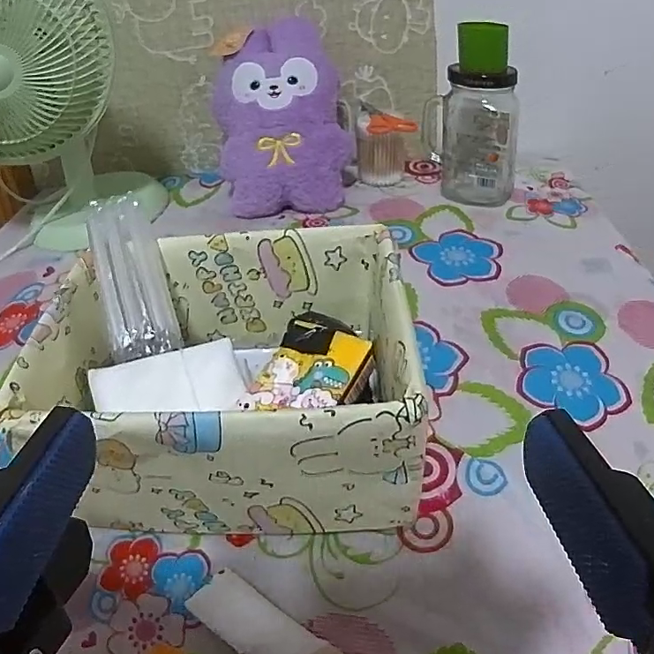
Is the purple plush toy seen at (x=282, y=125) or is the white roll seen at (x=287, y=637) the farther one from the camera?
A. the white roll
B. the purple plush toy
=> B
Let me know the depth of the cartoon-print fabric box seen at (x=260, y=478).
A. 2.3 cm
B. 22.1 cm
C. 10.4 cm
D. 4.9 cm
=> B
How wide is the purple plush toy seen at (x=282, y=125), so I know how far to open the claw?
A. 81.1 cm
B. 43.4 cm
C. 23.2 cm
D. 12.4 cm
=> D
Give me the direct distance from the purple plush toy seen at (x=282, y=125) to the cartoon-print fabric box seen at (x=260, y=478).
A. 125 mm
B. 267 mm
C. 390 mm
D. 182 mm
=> C
